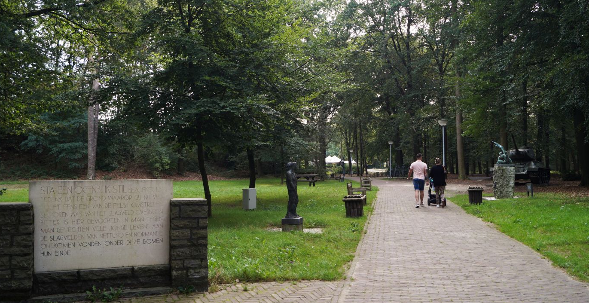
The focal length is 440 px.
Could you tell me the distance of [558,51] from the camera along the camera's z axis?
55.5ft

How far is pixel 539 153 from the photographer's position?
32489 mm

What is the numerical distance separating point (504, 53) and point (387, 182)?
65.2 ft

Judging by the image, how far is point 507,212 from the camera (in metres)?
13.1

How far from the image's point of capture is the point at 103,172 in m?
39.2

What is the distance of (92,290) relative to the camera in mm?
5497

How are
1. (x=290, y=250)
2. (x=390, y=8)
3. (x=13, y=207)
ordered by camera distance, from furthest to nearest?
(x=390, y=8) > (x=290, y=250) > (x=13, y=207)

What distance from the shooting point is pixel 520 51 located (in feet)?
65.4

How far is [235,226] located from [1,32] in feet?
28.4

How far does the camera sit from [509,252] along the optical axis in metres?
7.99

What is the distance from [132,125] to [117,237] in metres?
9.56

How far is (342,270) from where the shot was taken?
22.7ft

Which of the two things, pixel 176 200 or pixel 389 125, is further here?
pixel 389 125

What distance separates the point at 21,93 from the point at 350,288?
48.4 ft

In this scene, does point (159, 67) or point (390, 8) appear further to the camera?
point (390, 8)

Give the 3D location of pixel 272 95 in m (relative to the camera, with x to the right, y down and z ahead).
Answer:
(-0.74, -1.85, 14.53)

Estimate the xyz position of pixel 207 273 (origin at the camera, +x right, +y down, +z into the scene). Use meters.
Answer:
(-1.17, 1.63, 5.86)

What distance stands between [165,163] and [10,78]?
26.9 meters

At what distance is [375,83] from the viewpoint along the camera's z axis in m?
40.6

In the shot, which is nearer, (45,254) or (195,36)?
(45,254)

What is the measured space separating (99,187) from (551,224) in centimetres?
993

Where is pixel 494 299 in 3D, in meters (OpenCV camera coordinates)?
(2.42, 1.78, 5.26)

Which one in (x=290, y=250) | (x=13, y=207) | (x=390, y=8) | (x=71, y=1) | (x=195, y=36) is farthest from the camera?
(x=390, y=8)
